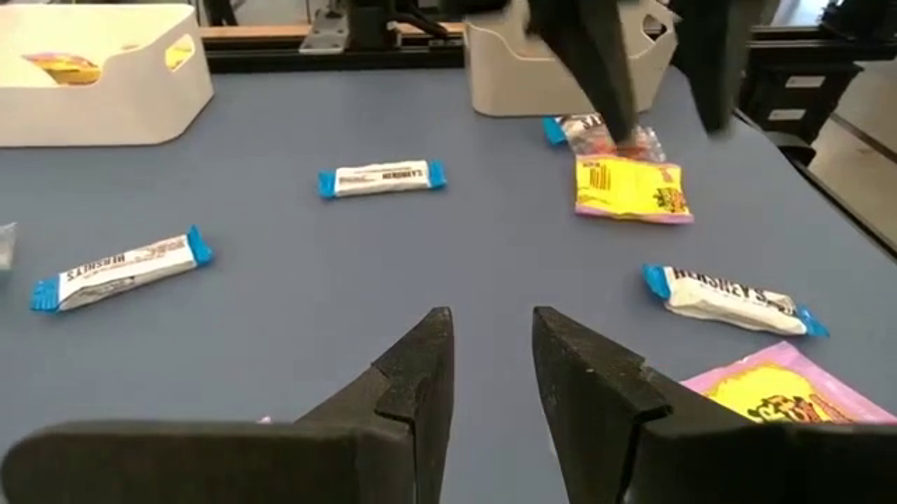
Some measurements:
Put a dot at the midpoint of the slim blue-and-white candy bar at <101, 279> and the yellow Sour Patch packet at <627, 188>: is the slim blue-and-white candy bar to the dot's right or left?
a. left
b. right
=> a
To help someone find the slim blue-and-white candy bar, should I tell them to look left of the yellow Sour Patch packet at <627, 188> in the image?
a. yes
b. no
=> a
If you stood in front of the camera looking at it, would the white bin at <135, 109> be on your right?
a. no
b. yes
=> b
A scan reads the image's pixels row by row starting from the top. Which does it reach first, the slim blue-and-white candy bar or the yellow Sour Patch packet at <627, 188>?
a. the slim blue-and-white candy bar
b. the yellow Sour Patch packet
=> b
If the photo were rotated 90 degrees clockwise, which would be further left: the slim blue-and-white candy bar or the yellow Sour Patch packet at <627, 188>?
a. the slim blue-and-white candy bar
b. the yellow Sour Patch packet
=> a
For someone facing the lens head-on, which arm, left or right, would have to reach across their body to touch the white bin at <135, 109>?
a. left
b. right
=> a
